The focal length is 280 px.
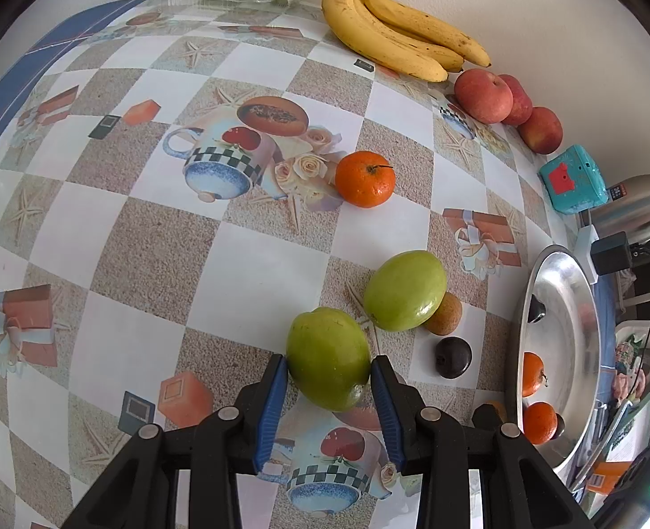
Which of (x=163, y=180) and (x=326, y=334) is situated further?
(x=163, y=180)

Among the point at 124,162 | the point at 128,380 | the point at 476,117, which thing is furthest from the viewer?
the point at 476,117

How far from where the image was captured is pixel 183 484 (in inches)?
3.79

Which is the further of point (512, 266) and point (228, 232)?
point (512, 266)

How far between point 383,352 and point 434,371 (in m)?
0.041

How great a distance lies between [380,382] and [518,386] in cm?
12.4

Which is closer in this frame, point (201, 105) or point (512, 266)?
point (201, 105)

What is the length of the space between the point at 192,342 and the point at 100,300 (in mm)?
61

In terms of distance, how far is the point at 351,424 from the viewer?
5.25 inches

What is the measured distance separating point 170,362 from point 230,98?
181 mm

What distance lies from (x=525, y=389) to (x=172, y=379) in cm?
23.5

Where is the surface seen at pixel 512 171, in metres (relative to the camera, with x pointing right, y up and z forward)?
(0.216, 0.113, 0.252)

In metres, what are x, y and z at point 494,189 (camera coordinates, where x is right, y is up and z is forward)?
(0.166, 0.077, 0.227)

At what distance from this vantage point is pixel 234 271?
140 mm

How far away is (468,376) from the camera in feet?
0.538

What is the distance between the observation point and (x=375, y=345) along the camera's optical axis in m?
0.151

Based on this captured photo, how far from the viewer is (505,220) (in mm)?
220

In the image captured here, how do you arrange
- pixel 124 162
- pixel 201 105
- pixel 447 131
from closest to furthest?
pixel 124 162 → pixel 201 105 → pixel 447 131

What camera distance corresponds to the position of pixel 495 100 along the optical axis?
0.220 m

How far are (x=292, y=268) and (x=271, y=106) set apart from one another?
12.5 cm

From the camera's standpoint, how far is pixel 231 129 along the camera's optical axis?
0.163 metres

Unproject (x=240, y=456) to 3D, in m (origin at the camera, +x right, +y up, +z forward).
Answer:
(-0.023, -0.051, 0.057)

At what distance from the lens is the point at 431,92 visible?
246 mm
